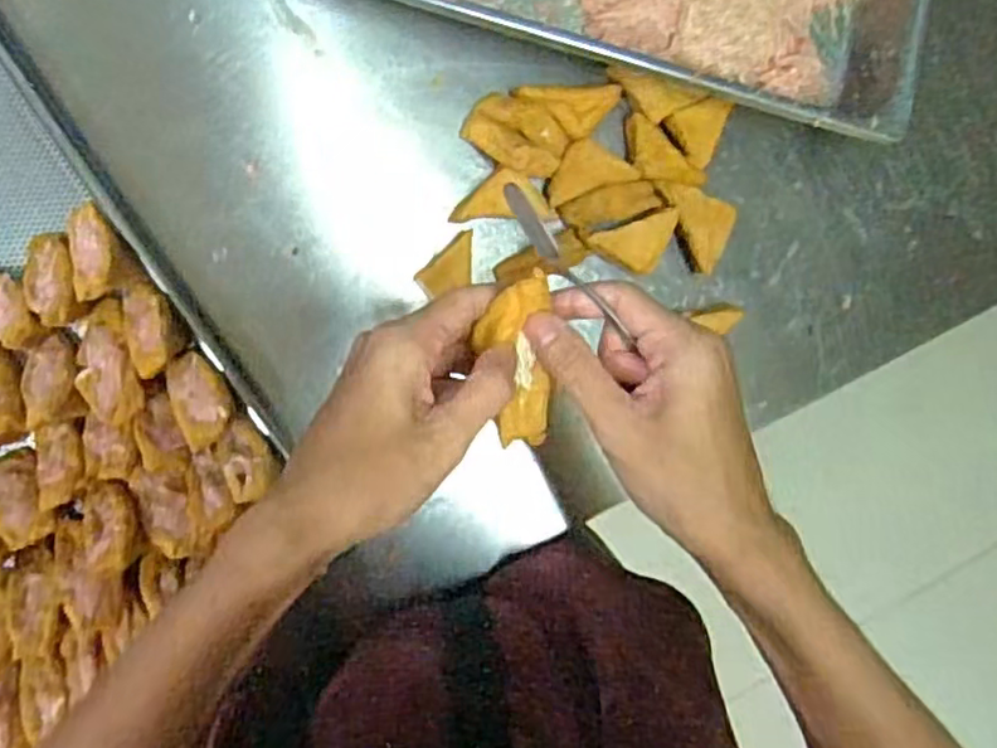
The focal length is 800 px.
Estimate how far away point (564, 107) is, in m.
0.617
